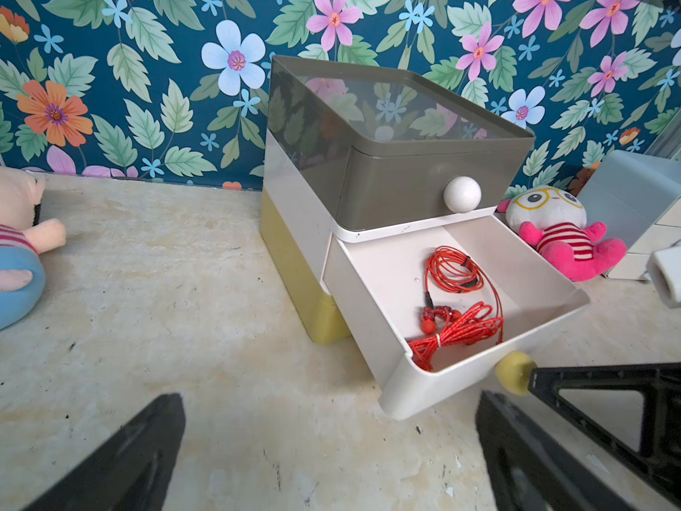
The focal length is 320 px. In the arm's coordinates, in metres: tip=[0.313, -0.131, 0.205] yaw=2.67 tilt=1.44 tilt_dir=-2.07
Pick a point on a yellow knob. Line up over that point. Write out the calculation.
Yellow knob: pixel (514, 373)
Going straight down, the gripper lands: below the picture
Error right in the picture ≈ 0.147 m
Error up in the picture ≈ 0.081 m
Picture right, in the arm's axes = (cos(yaw), sin(yaw)) = (cos(2.67), sin(2.67)) = (-0.891, 0.454)
Picture up, in the arm's axes = (-sin(yaw), cos(yaw)) = (-0.454, -0.891)
Move = error right × picture right + error up × picture up = 0.147 × (-0.891, 0.454) + 0.081 × (-0.454, -0.891) = (-0.168, -0.005) m
New position = tip + move = (0.313, -0.131) + (-0.168, -0.005) = (0.145, -0.136) m
Length of the move = √((-0.168)² + (-0.005)²) = 0.168 m
Lined up before the move (within 0.02 m)? 0.168 ≥ 0.02, so no
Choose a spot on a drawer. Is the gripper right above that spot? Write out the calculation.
Drawer: pixel (436, 387)
Going straight down, the gripper lands: below the picture
Error right in the picture ≈ 0.083 m
Error up in the picture ≈ 0.064 m
Picture right, in the arm's axes = (cos(yaw), sin(yaw)) = (cos(2.67), sin(2.67)) = (-0.891, 0.454)
Picture up, in the arm's axes = (-sin(yaw), cos(yaw)) = (-0.454, -0.891)
Move = error right × picture right + error up × picture up = 0.083 × (-0.891, 0.454) + 0.064 × (-0.454, -0.891) = (-0.103, -0.019) m
New position = tip + move = (0.313, -0.131) + (-0.103, -0.019) = (0.210, -0.150) m
Length of the move = √((-0.103)² + (-0.019)²) = 0.105 m
Lined up (within 0.02 m)? 0.105 ≥ 0.02, so no
